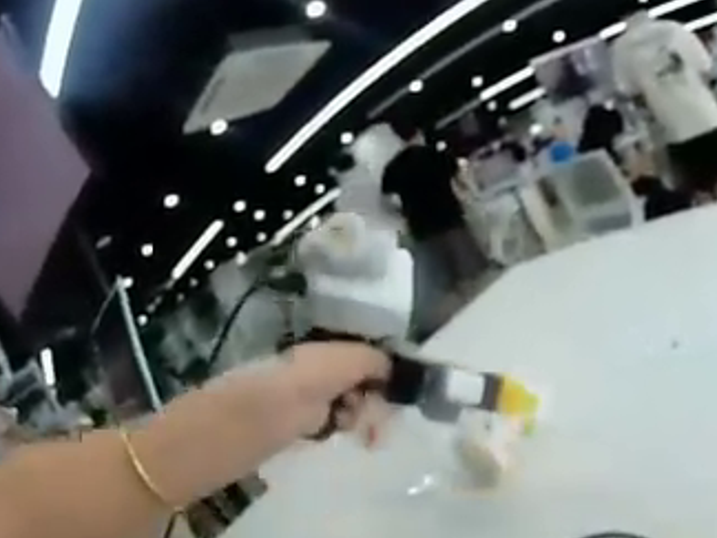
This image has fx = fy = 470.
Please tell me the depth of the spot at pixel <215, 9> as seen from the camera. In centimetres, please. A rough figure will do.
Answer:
270
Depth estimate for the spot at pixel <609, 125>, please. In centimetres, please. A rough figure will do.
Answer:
222
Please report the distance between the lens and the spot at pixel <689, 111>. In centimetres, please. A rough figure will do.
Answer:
190
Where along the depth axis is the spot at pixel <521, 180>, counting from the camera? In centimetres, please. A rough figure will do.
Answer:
356
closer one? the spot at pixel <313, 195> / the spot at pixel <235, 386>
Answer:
spot at pixel <235, 386>
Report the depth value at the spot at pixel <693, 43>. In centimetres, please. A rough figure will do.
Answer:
180
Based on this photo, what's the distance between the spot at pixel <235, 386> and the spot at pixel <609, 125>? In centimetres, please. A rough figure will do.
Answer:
256
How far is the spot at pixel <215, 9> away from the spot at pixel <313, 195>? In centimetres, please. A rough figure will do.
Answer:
254
